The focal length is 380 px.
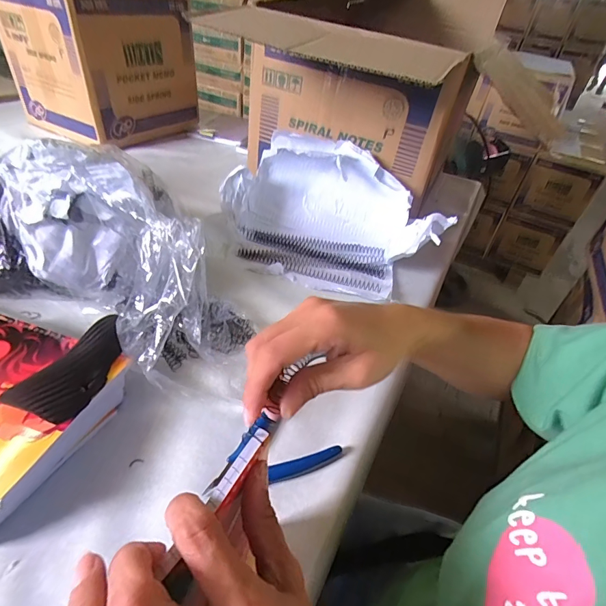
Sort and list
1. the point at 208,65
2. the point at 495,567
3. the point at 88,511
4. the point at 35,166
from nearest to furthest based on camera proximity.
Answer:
1. the point at 495,567
2. the point at 88,511
3. the point at 35,166
4. the point at 208,65

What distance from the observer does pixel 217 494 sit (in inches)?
7.37

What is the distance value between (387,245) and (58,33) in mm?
730

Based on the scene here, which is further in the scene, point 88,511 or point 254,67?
point 254,67

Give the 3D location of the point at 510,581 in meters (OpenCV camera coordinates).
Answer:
(0.125, 0.167, 0.229)

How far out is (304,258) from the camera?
23.44 inches

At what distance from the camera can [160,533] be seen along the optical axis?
0.30 meters

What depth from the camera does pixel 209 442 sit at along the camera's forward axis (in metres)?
0.36

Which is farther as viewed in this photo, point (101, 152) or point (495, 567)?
point (101, 152)

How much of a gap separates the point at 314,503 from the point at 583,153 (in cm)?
232.6

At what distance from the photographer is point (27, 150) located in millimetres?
415

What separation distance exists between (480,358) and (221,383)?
0.26 meters

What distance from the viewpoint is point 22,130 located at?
905 millimetres

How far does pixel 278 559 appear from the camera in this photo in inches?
7.46

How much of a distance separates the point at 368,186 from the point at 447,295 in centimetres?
155.2

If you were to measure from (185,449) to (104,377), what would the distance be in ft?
0.32

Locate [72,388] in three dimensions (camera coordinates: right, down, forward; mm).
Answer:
(-197, 73, 326)

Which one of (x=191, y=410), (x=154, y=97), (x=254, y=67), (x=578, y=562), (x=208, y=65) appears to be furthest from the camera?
(x=208, y=65)

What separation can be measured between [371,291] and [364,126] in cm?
26.2

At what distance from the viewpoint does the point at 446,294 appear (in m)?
2.02

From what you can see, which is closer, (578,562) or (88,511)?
(578,562)

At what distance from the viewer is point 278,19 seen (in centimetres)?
54.7

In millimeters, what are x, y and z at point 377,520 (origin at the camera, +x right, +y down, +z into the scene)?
(95, 279, 491)
